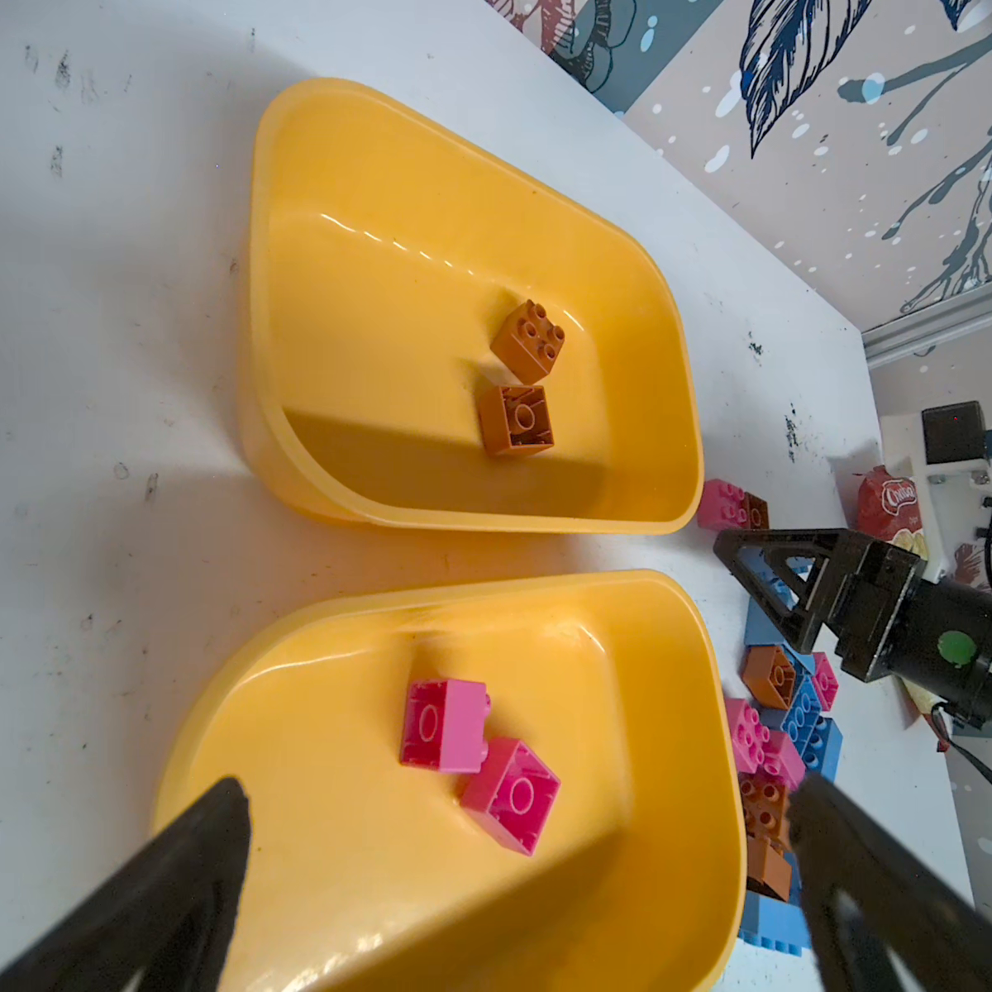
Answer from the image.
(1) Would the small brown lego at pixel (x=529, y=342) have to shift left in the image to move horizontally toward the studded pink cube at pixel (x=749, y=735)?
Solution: No.
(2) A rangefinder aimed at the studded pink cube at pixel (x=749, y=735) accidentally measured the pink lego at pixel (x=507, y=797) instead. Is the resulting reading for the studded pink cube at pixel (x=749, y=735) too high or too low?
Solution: Too low.
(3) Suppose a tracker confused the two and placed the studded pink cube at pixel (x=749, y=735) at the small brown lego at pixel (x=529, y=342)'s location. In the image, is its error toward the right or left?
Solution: Left.
